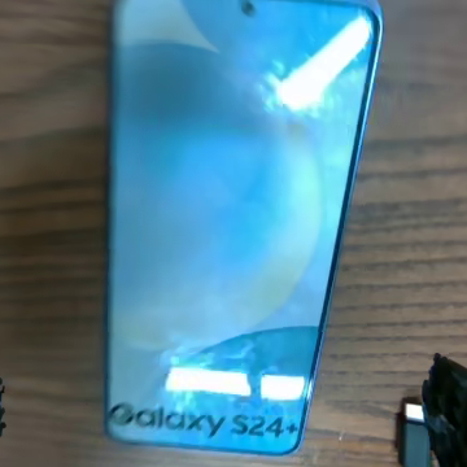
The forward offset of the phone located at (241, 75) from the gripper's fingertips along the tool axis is 52 millimetres.
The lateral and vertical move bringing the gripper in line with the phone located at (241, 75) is 12 millimetres to the right and 60 millimetres up.
